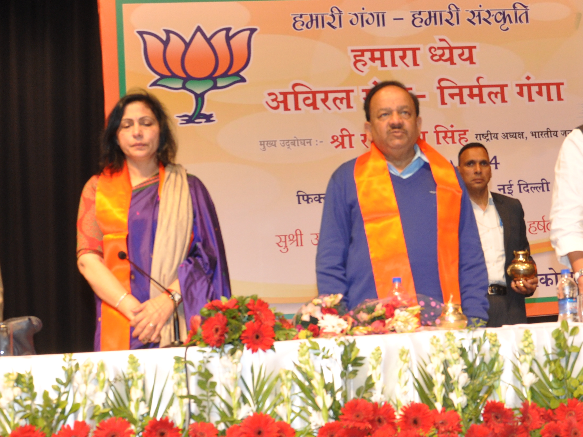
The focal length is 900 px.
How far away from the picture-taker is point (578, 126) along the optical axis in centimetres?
425

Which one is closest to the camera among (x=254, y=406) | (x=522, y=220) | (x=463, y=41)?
(x=254, y=406)

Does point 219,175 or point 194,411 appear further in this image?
point 219,175

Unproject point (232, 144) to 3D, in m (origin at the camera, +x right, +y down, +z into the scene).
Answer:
(-0.29, -0.37, 4.65)

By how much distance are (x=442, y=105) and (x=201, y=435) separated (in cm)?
310

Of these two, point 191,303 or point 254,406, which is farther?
point 191,303

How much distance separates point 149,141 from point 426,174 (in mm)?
954

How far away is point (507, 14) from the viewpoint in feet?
15.8

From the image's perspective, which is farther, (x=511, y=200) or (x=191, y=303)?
(x=511, y=200)

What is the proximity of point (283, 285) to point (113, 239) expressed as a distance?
1.64m

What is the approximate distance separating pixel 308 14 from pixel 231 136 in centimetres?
78

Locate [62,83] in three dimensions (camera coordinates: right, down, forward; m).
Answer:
(-1.20, -0.70, 5.00)

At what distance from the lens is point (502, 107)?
4.72 m

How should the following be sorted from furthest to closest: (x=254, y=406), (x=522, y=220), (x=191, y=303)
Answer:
(x=522, y=220)
(x=191, y=303)
(x=254, y=406)

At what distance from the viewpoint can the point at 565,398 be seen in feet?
6.76

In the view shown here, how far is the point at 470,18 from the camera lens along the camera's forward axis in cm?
481

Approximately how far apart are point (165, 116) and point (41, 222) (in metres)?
2.01

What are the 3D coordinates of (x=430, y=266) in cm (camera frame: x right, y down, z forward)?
(48, 16, 306)

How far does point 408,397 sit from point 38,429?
2.74 ft

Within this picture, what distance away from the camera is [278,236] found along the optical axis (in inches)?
179

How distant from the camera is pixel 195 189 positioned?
308cm

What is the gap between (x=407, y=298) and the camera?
7.95 ft

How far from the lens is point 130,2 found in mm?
4732
